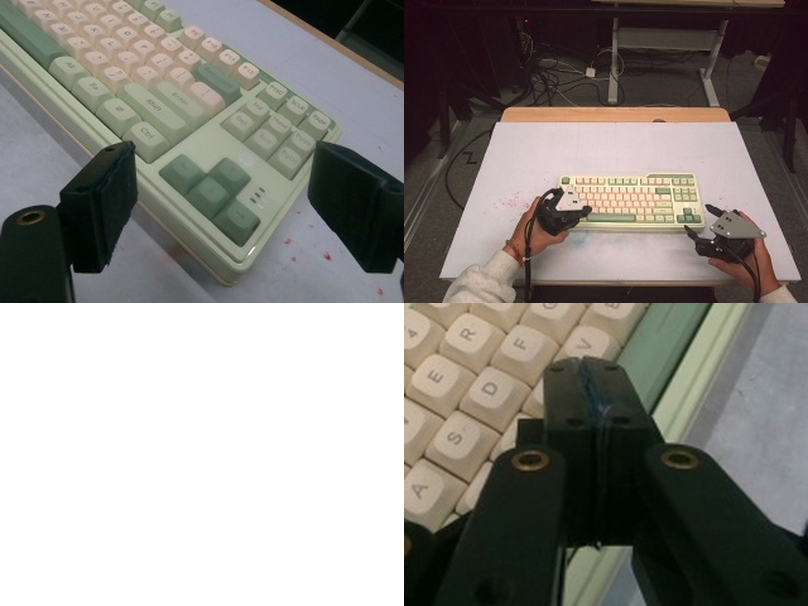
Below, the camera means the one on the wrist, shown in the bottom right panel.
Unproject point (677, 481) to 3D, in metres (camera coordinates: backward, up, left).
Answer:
(-0.074, -0.004, -0.012)

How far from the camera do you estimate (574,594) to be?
12.0 cm

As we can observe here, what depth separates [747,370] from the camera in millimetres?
169

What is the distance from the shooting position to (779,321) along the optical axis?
0.580 feet

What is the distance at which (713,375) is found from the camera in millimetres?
151

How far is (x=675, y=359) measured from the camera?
14.5 cm

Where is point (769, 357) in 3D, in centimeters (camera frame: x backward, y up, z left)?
(-17.1, 3.7, -6.2)

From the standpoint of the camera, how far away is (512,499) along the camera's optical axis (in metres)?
0.067

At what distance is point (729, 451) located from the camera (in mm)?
158

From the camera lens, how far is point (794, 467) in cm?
15.5

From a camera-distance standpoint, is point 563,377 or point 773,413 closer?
point 563,377

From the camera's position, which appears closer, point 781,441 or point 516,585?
point 516,585

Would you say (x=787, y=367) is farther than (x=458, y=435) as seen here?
Yes

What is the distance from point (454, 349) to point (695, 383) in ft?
0.265

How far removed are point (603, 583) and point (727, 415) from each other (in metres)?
0.077

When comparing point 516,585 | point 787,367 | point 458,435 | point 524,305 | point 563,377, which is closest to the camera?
point 516,585

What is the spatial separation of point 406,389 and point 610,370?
7.2 centimetres

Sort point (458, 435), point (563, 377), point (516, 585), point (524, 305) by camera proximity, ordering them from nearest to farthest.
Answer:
1. point (516, 585)
2. point (563, 377)
3. point (458, 435)
4. point (524, 305)

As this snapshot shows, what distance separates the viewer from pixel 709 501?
2.77 inches

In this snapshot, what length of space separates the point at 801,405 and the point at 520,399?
0.332 ft

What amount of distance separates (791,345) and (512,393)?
0.110 metres

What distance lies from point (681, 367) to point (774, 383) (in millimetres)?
44

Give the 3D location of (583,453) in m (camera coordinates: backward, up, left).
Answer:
(-0.084, 0.000, 0.004)
